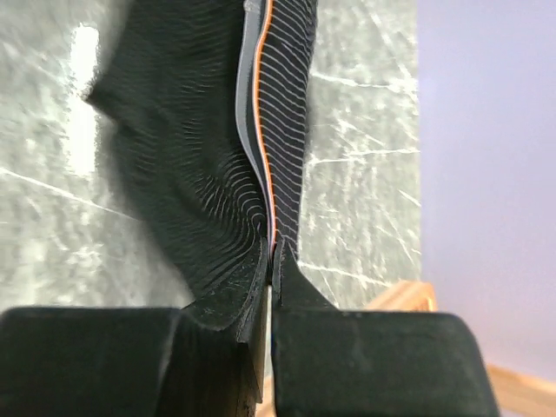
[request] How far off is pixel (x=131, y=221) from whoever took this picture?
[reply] Roughly 0.283m.
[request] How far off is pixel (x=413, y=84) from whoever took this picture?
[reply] Roughly 0.581m.
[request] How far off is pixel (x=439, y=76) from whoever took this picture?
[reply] Roughly 0.565m.
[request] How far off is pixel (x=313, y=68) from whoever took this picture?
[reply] Roughly 0.427m.
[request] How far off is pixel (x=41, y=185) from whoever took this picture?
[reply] Roughly 0.245m.
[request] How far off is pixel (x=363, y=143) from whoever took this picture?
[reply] Roughly 0.486m.
